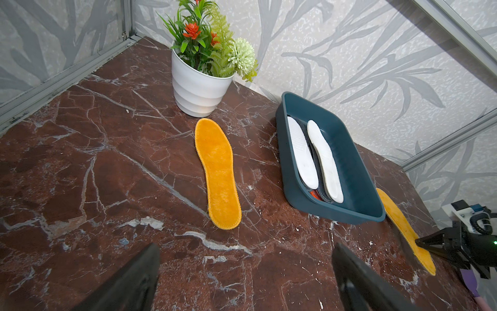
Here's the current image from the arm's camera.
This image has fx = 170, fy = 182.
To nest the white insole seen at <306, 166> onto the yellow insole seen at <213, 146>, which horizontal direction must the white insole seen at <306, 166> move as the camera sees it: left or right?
left
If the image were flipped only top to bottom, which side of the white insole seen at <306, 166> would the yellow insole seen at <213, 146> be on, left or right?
left
